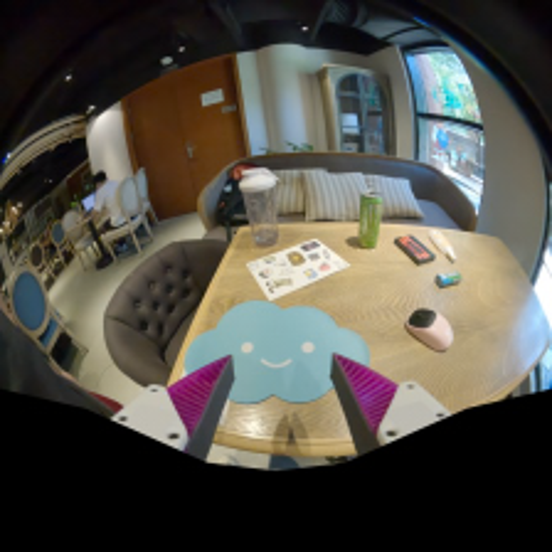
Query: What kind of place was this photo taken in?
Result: It looks like the seating area of a café or restaurant.
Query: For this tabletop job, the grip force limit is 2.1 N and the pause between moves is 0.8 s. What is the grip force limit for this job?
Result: The grip force limit is 2.1 N.
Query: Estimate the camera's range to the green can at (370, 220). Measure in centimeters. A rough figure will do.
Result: The depth of the green can at (370, 220) is 50 centimeters.
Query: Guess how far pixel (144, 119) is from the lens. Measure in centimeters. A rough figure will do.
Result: In this image, the depth of pixel (144, 119) is roughly 204 centimeters.
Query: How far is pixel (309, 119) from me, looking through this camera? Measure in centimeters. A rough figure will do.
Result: The depth of pixel (309, 119) is 220 centimeters.
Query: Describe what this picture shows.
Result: A two-jawed gripper with purple ridged pads is held over a wooden table with a smiling blue cloud-shaped mat, a sheet of printed pictures, a clear tumbler, a green can and a few small items, with cushioned seating behind.
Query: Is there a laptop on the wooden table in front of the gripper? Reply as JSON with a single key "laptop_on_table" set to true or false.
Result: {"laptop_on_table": false}
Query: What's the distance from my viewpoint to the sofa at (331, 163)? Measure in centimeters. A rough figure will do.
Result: The sofa at (331, 163) is at a depth of 138 centimeters.
